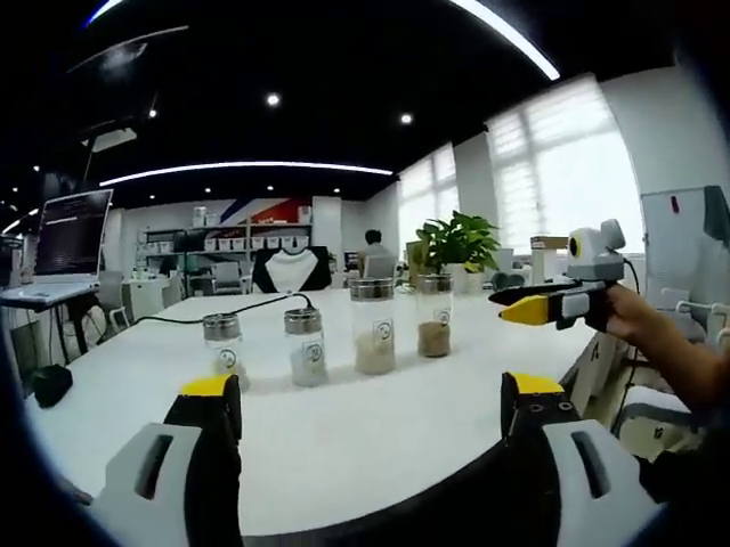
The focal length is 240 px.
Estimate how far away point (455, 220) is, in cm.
101.9
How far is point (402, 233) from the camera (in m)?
4.50
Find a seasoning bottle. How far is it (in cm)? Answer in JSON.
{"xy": [371, 295], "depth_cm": 28.4}
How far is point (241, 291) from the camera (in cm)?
408.5
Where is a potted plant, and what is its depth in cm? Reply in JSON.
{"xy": [457, 247], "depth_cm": 95.1}
